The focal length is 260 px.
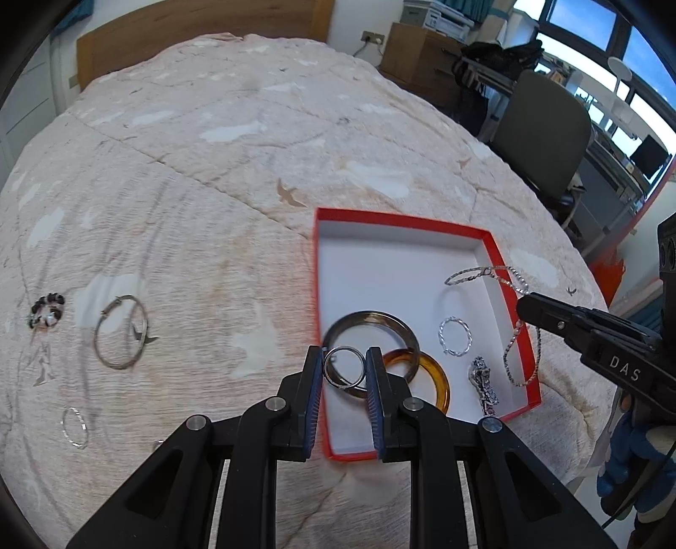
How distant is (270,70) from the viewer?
0.610m

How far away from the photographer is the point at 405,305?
24.2 cm

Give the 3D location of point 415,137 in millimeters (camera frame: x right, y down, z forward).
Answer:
(146, -306, 450)

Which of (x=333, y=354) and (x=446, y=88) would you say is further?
(x=446, y=88)

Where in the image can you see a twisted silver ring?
(455, 337)

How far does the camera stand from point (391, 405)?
79 millimetres

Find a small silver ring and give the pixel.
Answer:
(75, 427)

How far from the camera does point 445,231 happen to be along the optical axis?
0.878 feet

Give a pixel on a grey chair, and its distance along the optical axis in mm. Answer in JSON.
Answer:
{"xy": [541, 135], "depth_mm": 669}

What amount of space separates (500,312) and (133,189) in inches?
19.19

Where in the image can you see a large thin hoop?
(121, 332)

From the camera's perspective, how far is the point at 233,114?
1.315 feet

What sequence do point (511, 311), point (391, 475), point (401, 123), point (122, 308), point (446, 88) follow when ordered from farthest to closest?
point (446, 88)
point (401, 123)
point (511, 311)
point (122, 308)
point (391, 475)

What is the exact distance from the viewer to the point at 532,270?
11.84 inches

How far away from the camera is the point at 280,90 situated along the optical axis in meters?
0.514

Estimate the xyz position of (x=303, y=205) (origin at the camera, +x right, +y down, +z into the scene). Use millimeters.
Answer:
(-44, -90, 275)

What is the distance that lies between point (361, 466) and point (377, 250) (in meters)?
0.201

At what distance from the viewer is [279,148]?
0.346 meters

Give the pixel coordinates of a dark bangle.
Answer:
(372, 319)

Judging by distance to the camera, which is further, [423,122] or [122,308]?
[423,122]

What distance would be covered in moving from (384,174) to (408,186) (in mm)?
38

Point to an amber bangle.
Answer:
(427, 376)
